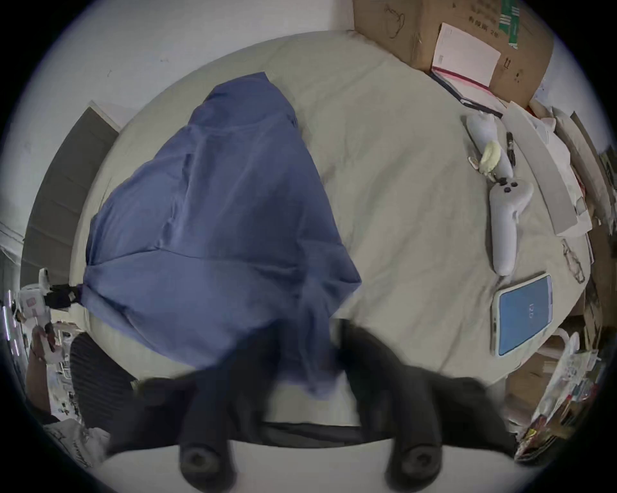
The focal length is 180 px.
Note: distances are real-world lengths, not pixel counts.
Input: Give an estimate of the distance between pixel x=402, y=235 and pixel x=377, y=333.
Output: ~91 millimetres
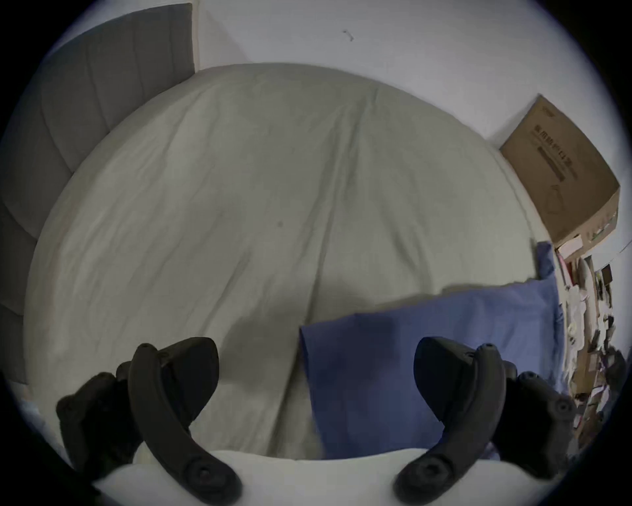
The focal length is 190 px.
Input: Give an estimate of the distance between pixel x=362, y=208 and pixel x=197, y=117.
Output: ~273 millimetres
